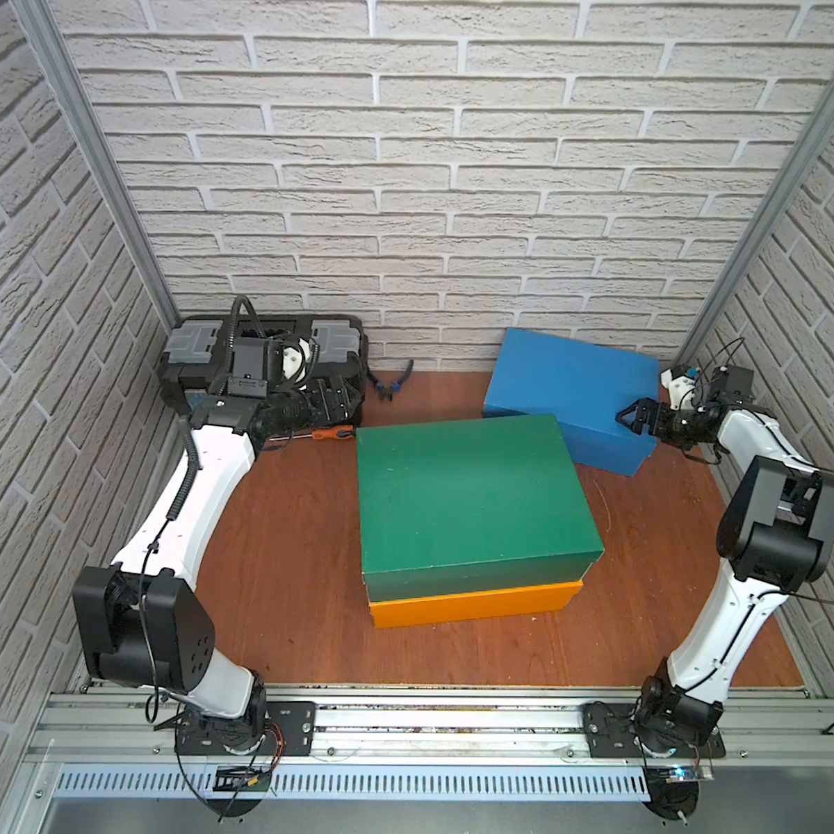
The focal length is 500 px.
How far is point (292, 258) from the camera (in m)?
1.036
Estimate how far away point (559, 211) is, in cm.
95.8
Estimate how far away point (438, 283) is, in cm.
108.6
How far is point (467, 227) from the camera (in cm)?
98.5
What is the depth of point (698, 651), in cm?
62.9
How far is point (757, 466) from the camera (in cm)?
56.8
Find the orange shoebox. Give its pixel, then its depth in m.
(387, 612), 0.783 m
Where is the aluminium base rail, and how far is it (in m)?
(423, 725), 0.772 m
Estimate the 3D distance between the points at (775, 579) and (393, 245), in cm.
83.1
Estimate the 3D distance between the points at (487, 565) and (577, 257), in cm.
68.2
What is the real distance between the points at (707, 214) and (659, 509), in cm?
57.4
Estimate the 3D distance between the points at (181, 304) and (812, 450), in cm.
125.4
